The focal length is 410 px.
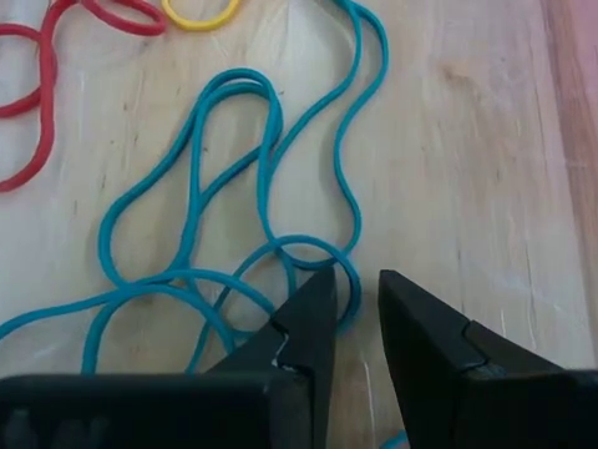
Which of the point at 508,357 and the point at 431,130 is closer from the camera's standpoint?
the point at 508,357

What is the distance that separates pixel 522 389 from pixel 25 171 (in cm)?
13.1

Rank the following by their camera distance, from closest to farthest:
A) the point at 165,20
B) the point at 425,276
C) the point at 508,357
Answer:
the point at 508,357 < the point at 425,276 < the point at 165,20

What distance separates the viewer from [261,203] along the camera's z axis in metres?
0.115

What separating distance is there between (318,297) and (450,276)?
45 millimetres

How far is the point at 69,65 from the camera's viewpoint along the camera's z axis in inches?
5.09

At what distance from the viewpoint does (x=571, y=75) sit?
0.125 meters

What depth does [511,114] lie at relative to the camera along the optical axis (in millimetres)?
122

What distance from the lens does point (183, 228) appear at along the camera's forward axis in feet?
0.375

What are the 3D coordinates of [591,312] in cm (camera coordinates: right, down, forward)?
(8.1, 2.4, 10.7)

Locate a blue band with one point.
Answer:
[256,187]

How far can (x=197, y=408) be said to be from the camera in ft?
0.116

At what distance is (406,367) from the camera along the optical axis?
84 mm

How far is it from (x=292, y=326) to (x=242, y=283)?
3.9cm

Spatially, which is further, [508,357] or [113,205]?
[113,205]

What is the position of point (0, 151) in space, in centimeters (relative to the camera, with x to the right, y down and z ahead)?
(-8.6, -2.1, 12.3)

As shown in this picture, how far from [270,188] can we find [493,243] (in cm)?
6.6

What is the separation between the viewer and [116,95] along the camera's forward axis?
0.415ft
